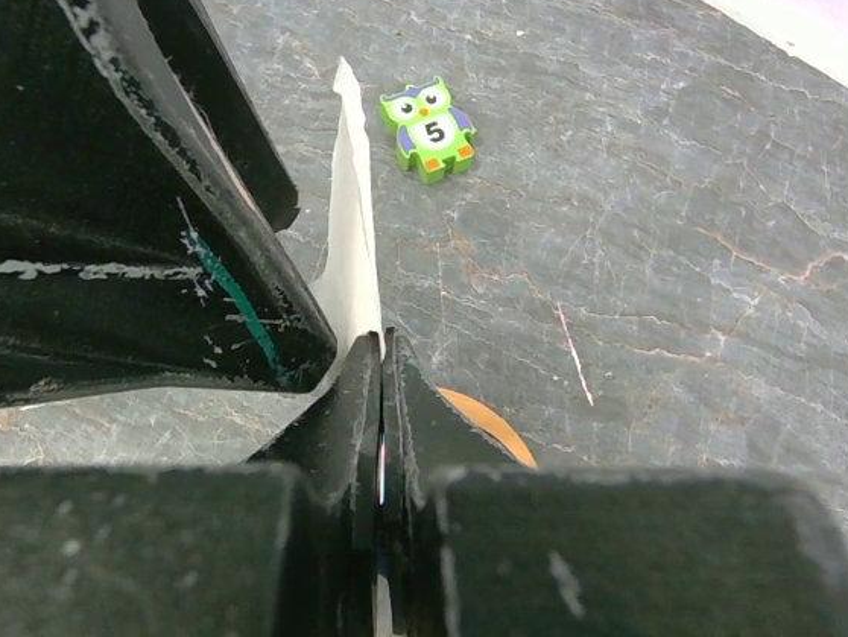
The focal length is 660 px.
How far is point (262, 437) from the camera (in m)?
0.40
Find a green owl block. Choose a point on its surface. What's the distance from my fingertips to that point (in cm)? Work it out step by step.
Where the fingertips would meet: pixel (383, 348), depth ≈ 15.0 cm
Green owl block: pixel (432, 126), depth ≈ 45.3 cm
Ahead = object depth - fingertip depth = 45.3 - 15.0 = 30.3 cm
Right of the fingertips ≈ 3.0 cm
Down from the fingertips ≈ -11.8 cm
Total distance = √(ahead² + right² + down²) = √(30.3² + 3.0² + (-11.8)²) = 32.7 cm
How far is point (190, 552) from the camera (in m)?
0.03
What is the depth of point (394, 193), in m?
0.46
